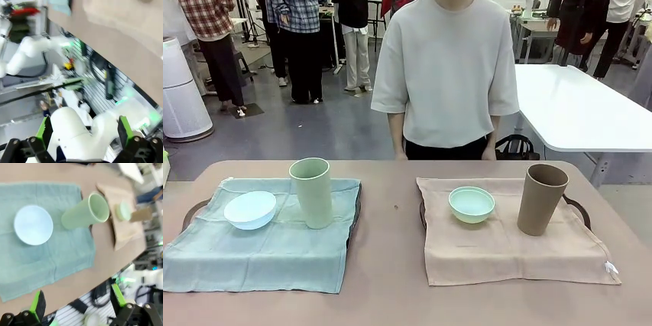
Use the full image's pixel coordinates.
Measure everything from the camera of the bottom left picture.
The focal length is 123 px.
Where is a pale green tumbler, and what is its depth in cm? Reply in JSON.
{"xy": [85, 214], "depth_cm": 33.8}
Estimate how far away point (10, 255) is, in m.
0.332
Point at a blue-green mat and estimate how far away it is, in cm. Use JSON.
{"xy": [29, 261], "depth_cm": 37.4}
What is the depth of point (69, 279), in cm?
49.3
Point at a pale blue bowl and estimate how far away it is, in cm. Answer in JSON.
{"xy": [33, 225], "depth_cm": 35.6}
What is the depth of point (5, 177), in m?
0.345
